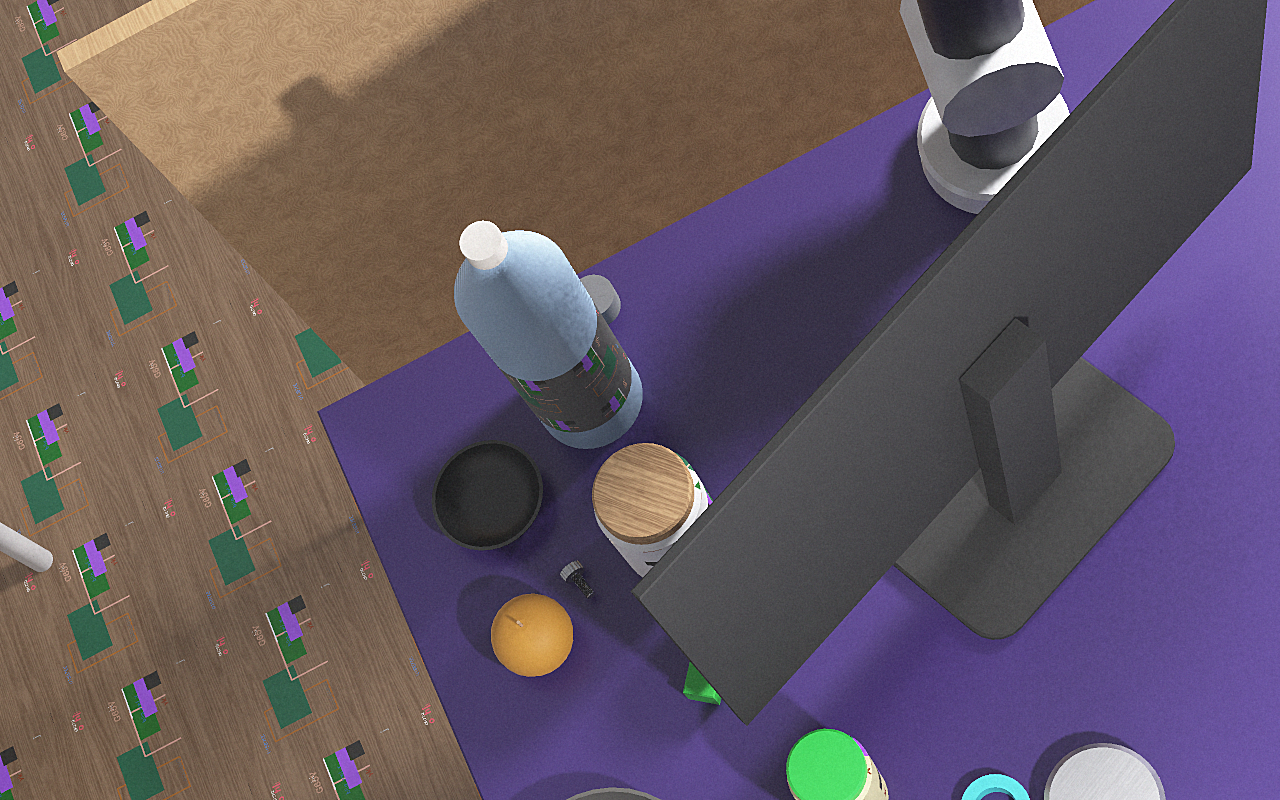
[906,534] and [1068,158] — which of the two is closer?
[1068,158]

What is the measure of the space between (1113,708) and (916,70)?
2.580 feet

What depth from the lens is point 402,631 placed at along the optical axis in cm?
239.1

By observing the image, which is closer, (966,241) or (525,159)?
(966,241)

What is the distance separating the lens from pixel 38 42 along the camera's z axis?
9.197ft

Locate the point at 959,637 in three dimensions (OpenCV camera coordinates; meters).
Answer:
(0.242, 0.180, 1.592)

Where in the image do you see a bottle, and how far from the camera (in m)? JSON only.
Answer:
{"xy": [546, 335], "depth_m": 1.509}

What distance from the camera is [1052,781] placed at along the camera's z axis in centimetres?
150.5

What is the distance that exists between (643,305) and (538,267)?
27.5 centimetres

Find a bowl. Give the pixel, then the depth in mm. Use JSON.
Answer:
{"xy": [487, 495], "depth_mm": 1716}

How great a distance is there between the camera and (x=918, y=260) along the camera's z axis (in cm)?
170.8

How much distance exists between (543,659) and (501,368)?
22.7cm

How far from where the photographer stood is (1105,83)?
1240mm

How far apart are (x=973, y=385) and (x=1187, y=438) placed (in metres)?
0.319

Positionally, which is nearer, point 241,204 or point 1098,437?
point 1098,437

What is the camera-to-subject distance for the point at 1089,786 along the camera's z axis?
1.498 metres

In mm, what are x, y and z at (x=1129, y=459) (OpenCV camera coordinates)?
(372, 45, 1600)

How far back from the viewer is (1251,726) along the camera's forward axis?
152.1cm

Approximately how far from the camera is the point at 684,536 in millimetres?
1200
